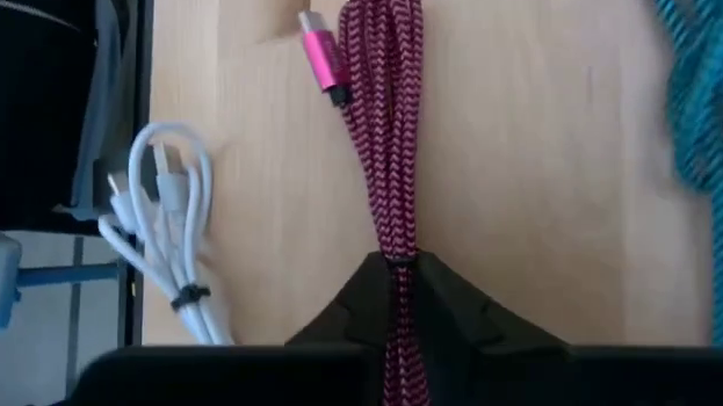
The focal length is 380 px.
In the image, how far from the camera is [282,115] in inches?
5.78

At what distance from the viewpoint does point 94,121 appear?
0.439 metres

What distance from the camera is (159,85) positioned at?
182 millimetres

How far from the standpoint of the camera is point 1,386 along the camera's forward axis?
5.378ft

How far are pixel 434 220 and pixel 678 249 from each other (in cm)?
6.1

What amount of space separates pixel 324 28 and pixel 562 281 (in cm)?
10.4

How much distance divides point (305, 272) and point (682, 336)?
0.357 ft

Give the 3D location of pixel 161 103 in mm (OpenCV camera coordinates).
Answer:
(-97, -48, 180)

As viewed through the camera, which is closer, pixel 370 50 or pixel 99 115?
pixel 370 50

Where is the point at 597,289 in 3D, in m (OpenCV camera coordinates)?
(0.061, 0.023, 0.097)

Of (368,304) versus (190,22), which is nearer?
(368,304)

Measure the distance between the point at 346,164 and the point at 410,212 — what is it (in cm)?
3.6

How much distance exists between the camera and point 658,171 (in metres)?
0.092

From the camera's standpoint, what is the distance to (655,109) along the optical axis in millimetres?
93

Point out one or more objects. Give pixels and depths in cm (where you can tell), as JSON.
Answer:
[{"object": "white cable", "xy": [161, 224]}, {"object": "pink plug", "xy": [320, 58], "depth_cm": 11.7}, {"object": "magenta braided USB cable", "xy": [387, 130]}]

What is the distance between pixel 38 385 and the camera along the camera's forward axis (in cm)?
151.2

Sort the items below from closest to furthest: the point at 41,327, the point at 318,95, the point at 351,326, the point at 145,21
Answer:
the point at 351,326 < the point at 318,95 < the point at 145,21 < the point at 41,327

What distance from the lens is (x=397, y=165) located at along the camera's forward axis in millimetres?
107
